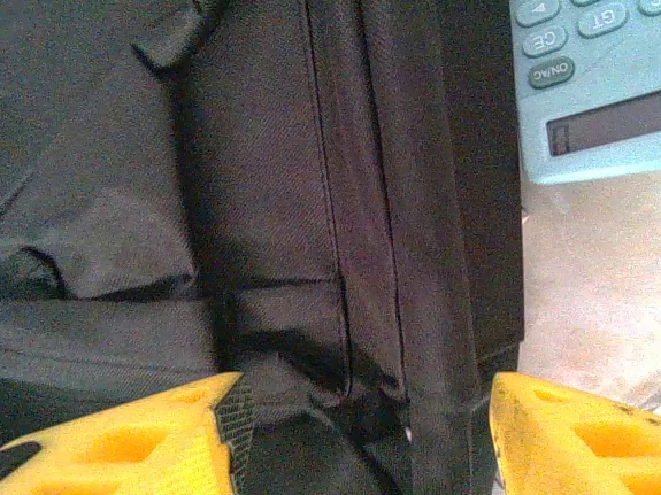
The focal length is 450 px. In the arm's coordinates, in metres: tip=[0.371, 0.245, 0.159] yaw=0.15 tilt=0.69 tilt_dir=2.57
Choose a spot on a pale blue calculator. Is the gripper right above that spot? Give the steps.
Pale blue calculator: pixel (621, 47)
Where the gripper would land: (429, 356)
Gap right in the image ≈ 0.041 m
Gap up in the image ≈ 0.100 m
Image right, in the arm's axes = (cos(yaw), sin(yaw)) = (cos(0.15), sin(0.15)) = (0.989, 0.149)
Image up, in the arm's axes = (-sin(yaw), cos(yaw)) = (-0.149, 0.989)
Move = gap right · image right + gap up · image up = 0.041 · (0.989, 0.149) + 0.100 · (-0.149, 0.989) = (0.026, 0.105) m
Target = tip + move = (0.371, 0.245) + (0.026, 0.105) = (0.397, 0.350) m
Distance to move = √(0.026² + 0.105²) = 0.108 m
Lined up (within 0.02 m)? 0.108 ≥ 0.02, so no
